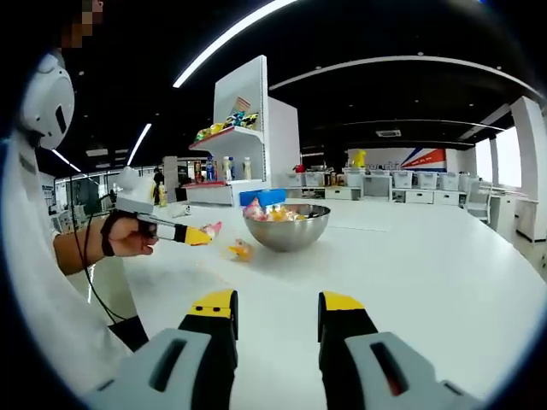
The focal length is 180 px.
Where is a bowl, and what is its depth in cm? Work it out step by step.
Position in the image: (287, 235)
Edge pixels: (256, 239), (328, 216)
Size in pixels = sqrt((328 - 256)^2 + (239 - 216)^2) = 76 px
True size ≈ 15.4 cm
Distance from the camera = focal length * true size / size in pixels = 180 * 15.4 / 76 = 36.5 cm
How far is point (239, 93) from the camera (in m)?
1.410
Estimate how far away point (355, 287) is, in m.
0.241
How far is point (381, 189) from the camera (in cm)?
211.8
